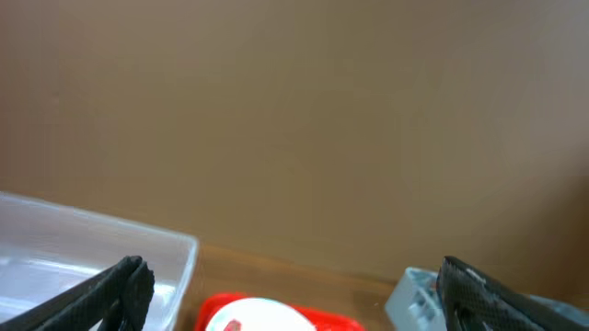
| depth of the spot at pixel (14, 118) (meters) | 0.530 |
| the spot at pixel (354, 129) camera depth (meters) | 0.609 |
| est. distance the spot at pixel (14, 118) to the spot at pixel (299, 150) (meters) | 0.522 |
